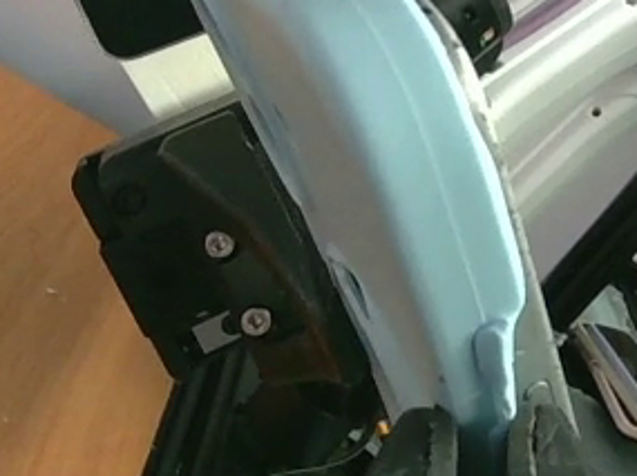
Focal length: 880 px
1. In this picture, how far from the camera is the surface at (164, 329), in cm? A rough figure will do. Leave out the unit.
24
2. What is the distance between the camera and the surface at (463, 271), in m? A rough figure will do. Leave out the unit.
0.09
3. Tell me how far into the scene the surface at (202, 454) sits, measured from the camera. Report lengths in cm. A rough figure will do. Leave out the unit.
54
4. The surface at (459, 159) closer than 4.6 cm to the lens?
nope
